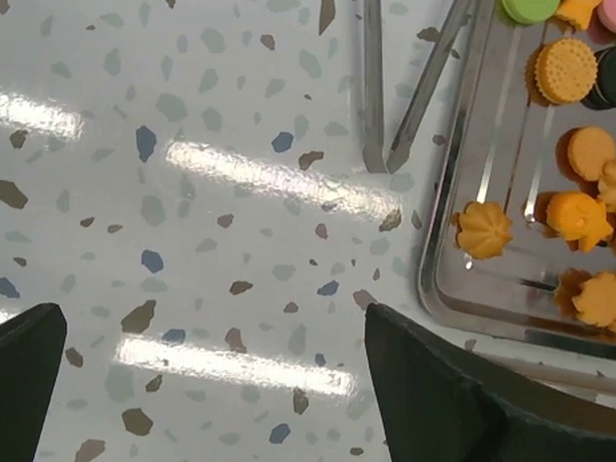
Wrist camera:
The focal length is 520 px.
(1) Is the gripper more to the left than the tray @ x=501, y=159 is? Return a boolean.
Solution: True
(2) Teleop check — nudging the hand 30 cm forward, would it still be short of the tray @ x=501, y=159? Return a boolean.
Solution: False
